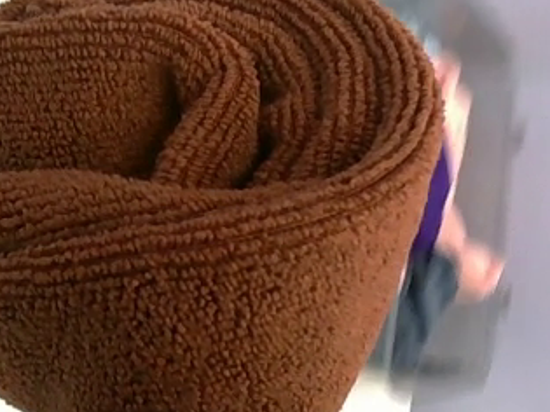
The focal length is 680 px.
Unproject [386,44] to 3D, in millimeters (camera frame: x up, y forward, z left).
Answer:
(21, 90, -14)

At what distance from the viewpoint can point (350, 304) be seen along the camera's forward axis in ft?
0.27

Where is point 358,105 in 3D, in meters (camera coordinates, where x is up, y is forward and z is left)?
(0.012, 0.086, -0.010)

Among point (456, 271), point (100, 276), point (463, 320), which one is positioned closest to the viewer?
point (100, 276)

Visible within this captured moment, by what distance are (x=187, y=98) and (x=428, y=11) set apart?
71.8 centimetres

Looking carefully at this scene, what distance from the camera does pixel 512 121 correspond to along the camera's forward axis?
2.920 ft

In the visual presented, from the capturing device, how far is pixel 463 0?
2.473 feet

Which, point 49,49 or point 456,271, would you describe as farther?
point 456,271

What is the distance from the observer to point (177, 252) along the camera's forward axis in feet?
0.24

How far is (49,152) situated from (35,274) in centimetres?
1.8

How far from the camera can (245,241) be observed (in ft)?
0.24

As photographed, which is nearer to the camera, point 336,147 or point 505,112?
point 336,147

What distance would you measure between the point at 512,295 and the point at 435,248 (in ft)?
0.76

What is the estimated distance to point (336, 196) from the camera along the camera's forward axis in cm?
7.6

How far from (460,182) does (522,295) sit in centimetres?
16.9

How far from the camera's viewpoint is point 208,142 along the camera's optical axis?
82mm

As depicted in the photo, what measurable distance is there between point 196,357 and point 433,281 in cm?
67.6

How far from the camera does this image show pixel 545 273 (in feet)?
2.90

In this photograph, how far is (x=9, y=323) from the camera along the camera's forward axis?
7.5 cm

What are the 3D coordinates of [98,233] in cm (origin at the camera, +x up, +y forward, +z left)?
(-0.3, 7.4, 1.9)

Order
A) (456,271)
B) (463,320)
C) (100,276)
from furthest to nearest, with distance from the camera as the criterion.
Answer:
(463,320), (456,271), (100,276)

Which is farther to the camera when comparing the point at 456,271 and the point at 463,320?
the point at 463,320
